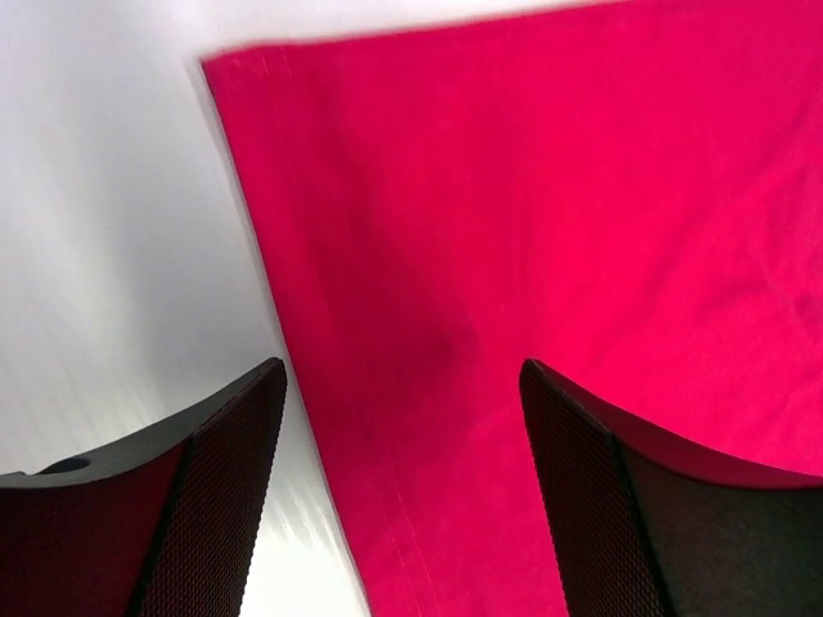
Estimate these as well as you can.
the cloth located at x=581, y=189 lateral offset relative to the gripper (centimeters; count right as positive) ... 7
the cloth forward offset from the jaw tips along the approach axis (centimeters) ... 7
